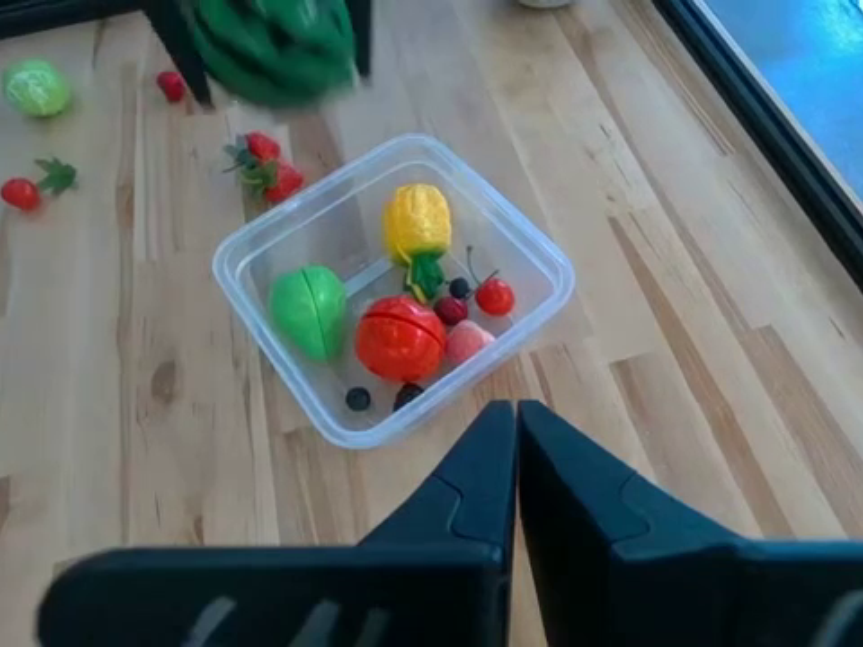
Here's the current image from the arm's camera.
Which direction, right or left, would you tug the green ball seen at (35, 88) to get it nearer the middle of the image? right
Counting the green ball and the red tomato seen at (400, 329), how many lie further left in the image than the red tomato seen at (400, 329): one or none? one
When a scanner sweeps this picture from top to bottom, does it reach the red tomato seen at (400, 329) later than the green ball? yes
